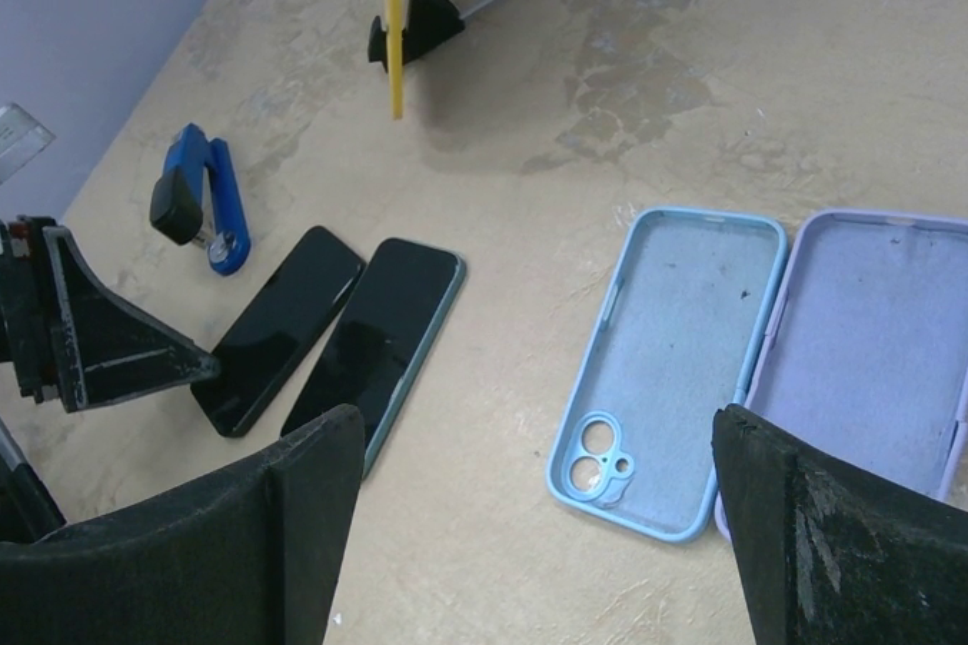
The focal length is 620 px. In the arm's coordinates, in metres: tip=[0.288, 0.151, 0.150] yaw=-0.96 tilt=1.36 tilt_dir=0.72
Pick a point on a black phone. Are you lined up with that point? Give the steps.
Black phone: pixel (295, 306)
Spot straight below the gripper: (688, 512)
Error right in the picture ≈ -0.243 m
Error up in the picture ≈ 0.152 m
Picture right, in the arm's axes = (cos(yaw), sin(yaw)) = (cos(-0.96), sin(-0.96)) = (0.574, -0.819)
Picture up, in the arm's axes = (-sin(yaw), cos(yaw)) = (0.819, 0.574)
Move = error right * picture right + error up * picture up = -0.243 * (0.574, -0.819) + 0.152 * (0.819, 0.574) = (-0.015, 0.286) m
New position = tip + move = (0.288, 0.151) + (-0.015, 0.286) = (0.273, 0.437) m
Length of the move = sqrt((-0.015)^2 + 0.286^2) = 0.286 m
Lined up (within 0.02 m)? 0.286 >= 0.02, so no
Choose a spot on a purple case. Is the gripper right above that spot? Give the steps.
Purple case: pixel (864, 378)
Spot straight below the gripper: (688, 512)
Error right in the picture ≈ 0.077 m
Error up in the picture ≈ 0.047 m
Picture right, in the arm's axes = (cos(yaw), sin(yaw)) = (cos(-0.96), sin(-0.96)) = (0.574, -0.819)
Picture up, in the arm's axes = (-sin(yaw), cos(yaw)) = (0.819, 0.574)
Move = error right * picture right + error up * picture up = 0.077 * (0.574, -0.819) + 0.047 * (0.819, 0.574) = (0.083, -0.036) m
New position = tip + move = (0.288, 0.151) + (0.083, -0.036) = (0.371, 0.115) m
Length of the move = sqrt(0.083^2 + (-0.036)^2) = 0.090 m
Lined up (within 0.02 m)? 0.090 >= 0.02, so no
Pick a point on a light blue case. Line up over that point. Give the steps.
Light blue case: pixel (674, 346)
Spot straight below the gripper: (688, 512)
Error right in the picture ≈ 0.001 m
Error up in the picture ≈ 0.076 m
Picture right, in the arm's axes = (cos(yaw), sin(yaw)) = (cos(-0.96), sin(-0.96)) = (0.574, -0.819)
Picture up, in the arm's axes = (-sin(yaw), cos(yaw)) = (0.819, 0.574)
Move = error right * picture right + error up * picture up = 0.001 * (0.574, -0.819) + 0.076 * (0.819, 0.574) = (0.063, 0.043) m
New position = tip + move = (0.288, 0.151) + (0.063, 0.043) = (0.351, 0.194) m
Length of the move = sqrt(0.063^2 + 0.043^2) = 0.076 m
Lined up before the move (within 0.02 m)? 0.076 >= 0.02, so no
